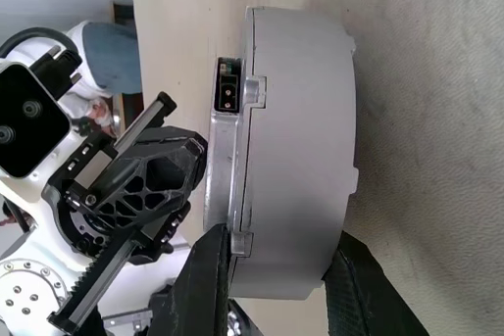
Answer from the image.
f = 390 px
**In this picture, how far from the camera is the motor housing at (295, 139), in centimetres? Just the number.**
8.1

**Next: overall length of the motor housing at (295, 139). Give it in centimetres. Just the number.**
7.2

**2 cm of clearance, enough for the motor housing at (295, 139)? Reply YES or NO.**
NO

